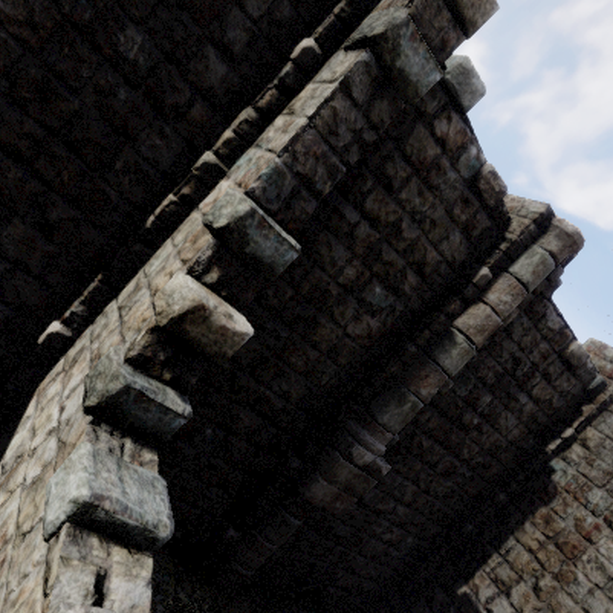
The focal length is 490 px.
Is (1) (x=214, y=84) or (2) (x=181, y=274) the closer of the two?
(2) (x=181, y=274)

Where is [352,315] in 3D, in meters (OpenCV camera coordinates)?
(0.70, 0.18, 7.63)

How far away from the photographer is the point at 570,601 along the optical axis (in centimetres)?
871

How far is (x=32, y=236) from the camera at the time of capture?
5536 millimetres

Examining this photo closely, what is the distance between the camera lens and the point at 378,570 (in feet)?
33.7

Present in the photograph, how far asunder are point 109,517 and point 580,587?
9238 mm

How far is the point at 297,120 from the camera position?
529 centimetres

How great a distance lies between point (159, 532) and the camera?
3544 millimetres

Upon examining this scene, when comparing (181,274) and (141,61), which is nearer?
(181,274)

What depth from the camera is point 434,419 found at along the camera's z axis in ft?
30.2

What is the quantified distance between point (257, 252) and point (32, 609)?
3423 mm

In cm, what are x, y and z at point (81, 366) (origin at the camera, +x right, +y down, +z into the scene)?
(-239, 65, 507)

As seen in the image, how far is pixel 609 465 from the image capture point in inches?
386

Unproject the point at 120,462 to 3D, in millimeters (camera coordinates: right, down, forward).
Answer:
(-1527, 1284, 3835)

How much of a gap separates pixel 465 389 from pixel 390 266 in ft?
10.5

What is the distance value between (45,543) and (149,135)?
14.2 ft

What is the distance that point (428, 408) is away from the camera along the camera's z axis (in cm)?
903

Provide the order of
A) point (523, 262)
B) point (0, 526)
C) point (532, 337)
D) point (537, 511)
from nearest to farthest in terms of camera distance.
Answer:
point (0, 526)
point (523, 262)
point (532, 337)
point (537, 511)

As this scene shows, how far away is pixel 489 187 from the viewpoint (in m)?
7.66

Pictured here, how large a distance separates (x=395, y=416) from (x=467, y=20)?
17.5ft

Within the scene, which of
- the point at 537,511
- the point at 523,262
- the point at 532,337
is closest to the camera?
the point at 523,262

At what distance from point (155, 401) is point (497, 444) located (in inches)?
323

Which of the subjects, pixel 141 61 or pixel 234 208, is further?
pixel 141 61
